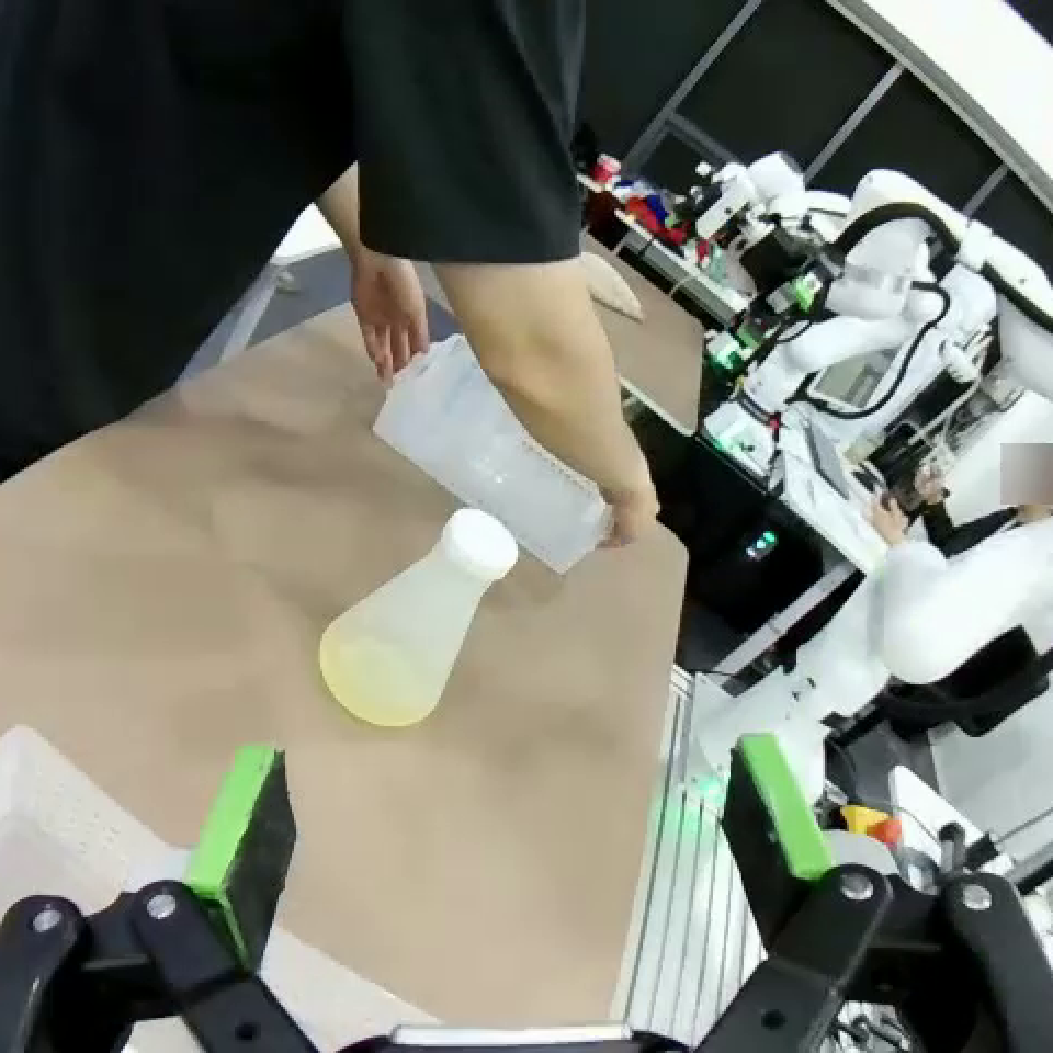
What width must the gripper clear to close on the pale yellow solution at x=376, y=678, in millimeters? About 93mm.
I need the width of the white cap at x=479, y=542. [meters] About 0.05m.
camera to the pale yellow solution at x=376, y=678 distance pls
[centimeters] About 57cm.
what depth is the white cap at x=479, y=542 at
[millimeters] About 517mm.
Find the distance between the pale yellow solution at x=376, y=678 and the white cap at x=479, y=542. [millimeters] About 134mm.
